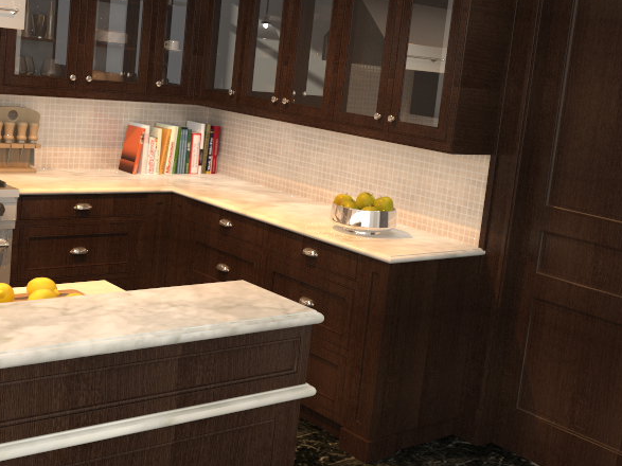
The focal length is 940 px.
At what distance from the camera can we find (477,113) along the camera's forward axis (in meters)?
4.08

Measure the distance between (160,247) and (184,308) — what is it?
306cm

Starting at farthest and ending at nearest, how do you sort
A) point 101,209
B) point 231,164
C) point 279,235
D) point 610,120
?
1. point 231,164
2. point 101,209
3. point 279,235
4. point 610,120

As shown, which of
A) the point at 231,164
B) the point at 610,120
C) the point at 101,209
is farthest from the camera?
the point at 231,164

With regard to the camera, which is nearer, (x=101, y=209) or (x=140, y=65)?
(x=101, y=209)

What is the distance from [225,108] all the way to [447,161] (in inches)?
57.0

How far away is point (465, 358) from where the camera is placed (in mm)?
4376

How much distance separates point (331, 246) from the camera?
4.18m

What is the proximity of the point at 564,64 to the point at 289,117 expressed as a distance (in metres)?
1.46

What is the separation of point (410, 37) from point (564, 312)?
1.39 metres

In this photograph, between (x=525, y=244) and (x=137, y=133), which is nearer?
(x=525, y=244)

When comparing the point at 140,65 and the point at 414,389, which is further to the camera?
the point at 140,65

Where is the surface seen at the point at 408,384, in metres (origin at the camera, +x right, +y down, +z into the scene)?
(0.43, 0.67, 4.15)

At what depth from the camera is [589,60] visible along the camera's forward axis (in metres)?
3.93

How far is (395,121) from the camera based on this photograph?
14.0 ft

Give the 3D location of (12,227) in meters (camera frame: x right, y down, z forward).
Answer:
(-1.45, -0.03, 4.53)

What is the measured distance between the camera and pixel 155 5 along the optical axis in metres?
5.16

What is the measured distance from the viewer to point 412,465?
407cm

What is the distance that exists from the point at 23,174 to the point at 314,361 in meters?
1.92

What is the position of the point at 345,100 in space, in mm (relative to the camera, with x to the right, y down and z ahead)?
(169, -644, 4510)

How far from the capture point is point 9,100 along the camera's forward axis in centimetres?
505

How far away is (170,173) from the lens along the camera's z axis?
559 cm

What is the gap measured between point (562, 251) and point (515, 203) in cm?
29
